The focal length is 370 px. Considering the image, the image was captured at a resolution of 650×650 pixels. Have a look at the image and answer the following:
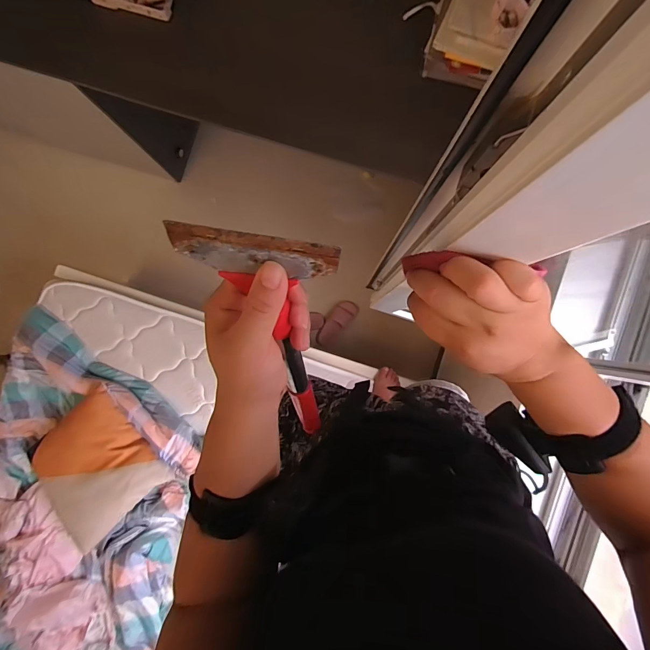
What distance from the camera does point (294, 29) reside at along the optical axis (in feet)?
4.479

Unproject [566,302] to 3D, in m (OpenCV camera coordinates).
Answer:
(0.593, -0.056, 0.899)

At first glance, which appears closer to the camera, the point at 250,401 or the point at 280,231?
the point at 250,401

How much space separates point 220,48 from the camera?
55.10 inches

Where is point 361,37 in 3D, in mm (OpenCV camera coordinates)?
(136, -1078, 1373)

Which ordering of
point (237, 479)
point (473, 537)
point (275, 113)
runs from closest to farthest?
point (237, 479), point (473, 537), point (275, 113)

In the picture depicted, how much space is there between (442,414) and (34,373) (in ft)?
4.760

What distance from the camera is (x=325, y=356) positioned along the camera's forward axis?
130.6 centimetres

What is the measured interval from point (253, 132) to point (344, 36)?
54.0 cm

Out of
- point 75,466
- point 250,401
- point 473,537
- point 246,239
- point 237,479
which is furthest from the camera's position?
point 75,466

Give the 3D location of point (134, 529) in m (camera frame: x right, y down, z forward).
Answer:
(-0.658, 0.705, 1.261)

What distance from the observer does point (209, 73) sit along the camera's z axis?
1.470m

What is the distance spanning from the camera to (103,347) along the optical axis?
1349 millimetres

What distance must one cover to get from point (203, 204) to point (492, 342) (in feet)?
6.200

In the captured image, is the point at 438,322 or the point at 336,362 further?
the point at 336,362

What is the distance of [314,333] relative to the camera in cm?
176.0

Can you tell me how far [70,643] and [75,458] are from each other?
65.7 cm

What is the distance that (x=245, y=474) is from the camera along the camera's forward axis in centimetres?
28.2

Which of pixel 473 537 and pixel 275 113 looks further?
pixel 275 113

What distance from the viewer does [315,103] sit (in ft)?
5.131

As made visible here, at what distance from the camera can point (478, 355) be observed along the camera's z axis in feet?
0.849

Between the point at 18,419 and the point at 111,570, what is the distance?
0.621 meters

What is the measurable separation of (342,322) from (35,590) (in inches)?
60.32
